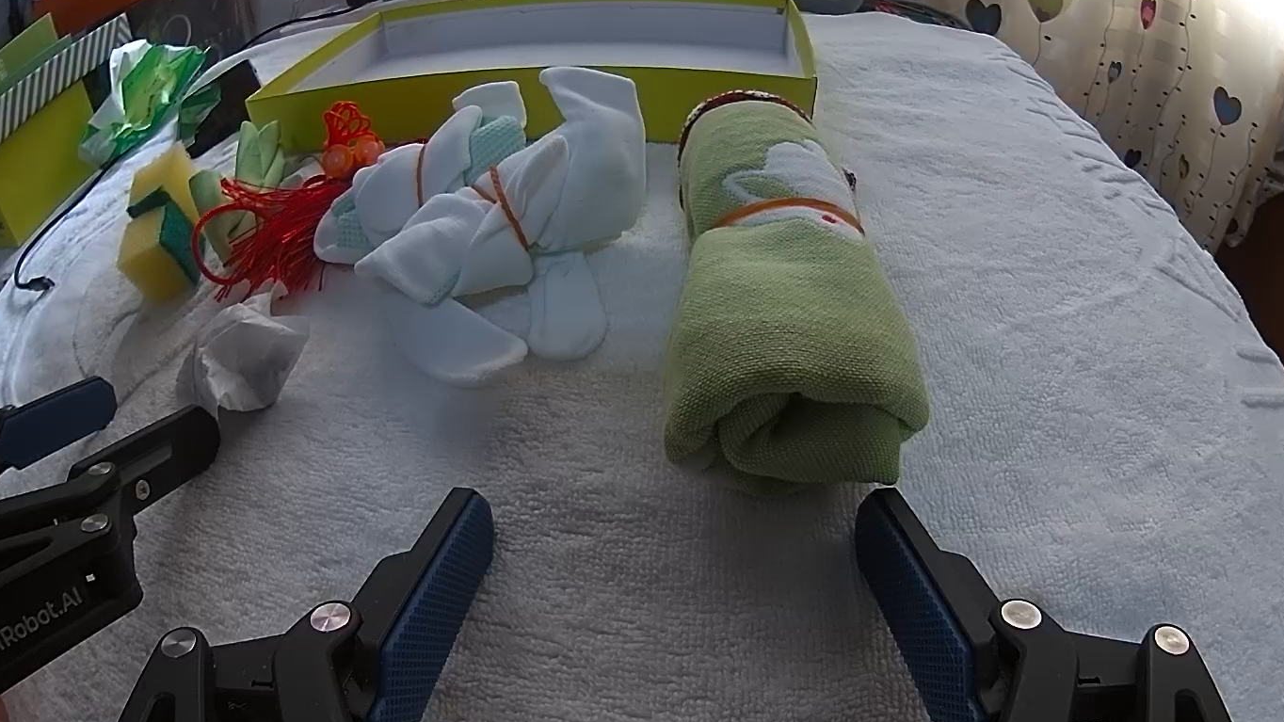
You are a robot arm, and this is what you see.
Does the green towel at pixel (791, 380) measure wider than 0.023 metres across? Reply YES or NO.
YES

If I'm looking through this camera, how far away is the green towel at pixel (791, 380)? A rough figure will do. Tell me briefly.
Maybe 0.10 metres.

